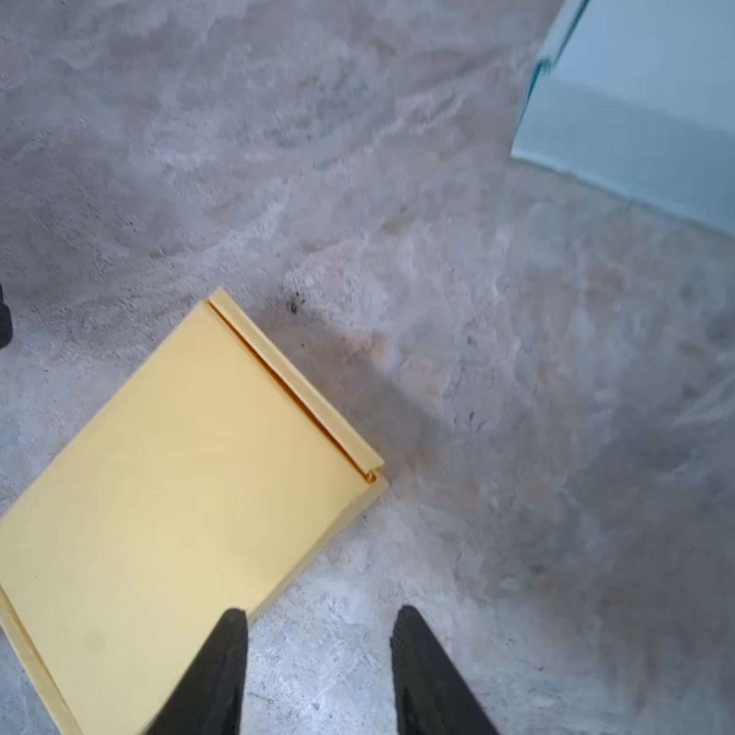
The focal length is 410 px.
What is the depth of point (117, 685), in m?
0.158
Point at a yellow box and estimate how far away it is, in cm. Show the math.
Pixel: (204, 486)
Endpoints: (22, 664), (307, 381)
Size in the image = √((307 − 22)² + (664 − 381)²) = 402 px
Real size ≈ 15.7 cm
Distance from the camera = focal length × real size / size in the image = 410 × 15.7 / 402 = 16.0 cm
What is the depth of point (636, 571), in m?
0.168
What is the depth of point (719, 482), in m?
0.167
